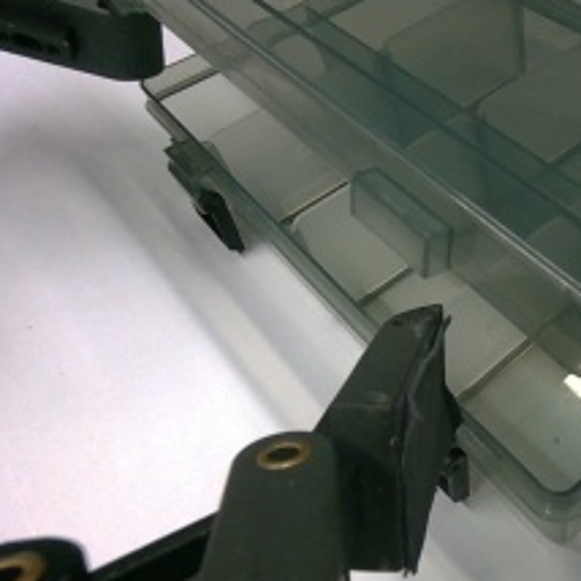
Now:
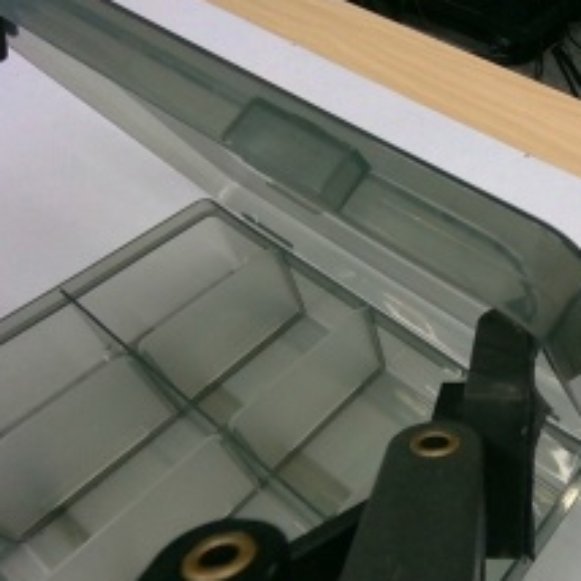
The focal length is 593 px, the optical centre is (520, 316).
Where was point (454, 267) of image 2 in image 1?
moved
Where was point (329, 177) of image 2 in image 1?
moved
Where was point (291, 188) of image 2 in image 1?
moved
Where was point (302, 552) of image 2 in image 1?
on the gripper
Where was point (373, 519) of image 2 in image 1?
on the gripper
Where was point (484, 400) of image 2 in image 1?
on the gripper
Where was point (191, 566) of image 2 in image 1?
on the gripper
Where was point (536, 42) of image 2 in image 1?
out of view
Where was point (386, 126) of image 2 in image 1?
out of view
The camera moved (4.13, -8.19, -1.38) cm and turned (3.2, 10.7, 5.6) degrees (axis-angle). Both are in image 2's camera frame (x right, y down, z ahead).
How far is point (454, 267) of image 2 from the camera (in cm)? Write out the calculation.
Same point in image 1: it moved, so can't triangulate
Depth ≈ 7.5 cm
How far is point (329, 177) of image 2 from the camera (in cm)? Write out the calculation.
Same point in image 1: it moved, so can't triangulate
Depth ≈ 8.0 cm
